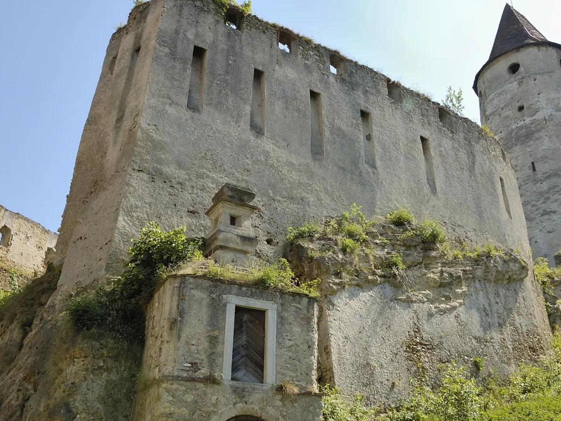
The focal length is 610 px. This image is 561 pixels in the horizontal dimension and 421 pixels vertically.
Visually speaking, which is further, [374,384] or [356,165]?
[356,165]

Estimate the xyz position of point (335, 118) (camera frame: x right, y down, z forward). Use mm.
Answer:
(1447, -2435, 15990)

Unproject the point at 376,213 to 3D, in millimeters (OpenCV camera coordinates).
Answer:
(2469, 73, 15554)

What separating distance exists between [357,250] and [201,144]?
4026mm

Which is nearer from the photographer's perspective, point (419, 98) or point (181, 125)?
point (181, 125)

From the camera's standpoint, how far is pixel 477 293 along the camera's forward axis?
14.7m

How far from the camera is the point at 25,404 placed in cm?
927

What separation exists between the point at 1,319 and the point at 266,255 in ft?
17.9

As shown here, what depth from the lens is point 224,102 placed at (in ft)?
45.6

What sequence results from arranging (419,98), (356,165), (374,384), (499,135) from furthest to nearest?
(499,135) → (419,98) → (356,165) → (374,384)

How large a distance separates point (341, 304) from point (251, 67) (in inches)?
250

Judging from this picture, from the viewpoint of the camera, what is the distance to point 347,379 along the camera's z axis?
36.0ft

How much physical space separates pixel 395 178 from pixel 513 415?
7343 millimetres

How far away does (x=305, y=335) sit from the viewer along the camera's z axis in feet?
30.2

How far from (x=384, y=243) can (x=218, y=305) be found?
19.9 ft

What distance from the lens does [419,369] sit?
40.1ft

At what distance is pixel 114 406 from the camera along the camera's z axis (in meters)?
9.05

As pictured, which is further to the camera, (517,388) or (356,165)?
(356,165)

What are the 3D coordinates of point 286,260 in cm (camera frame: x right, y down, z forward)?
(13, 103, 1257)

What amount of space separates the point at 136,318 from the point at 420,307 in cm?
627

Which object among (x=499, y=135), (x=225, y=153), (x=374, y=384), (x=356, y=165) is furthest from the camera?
(x=499, y=135)

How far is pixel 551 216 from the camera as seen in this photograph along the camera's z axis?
993 inches

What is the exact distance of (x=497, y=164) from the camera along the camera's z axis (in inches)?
824
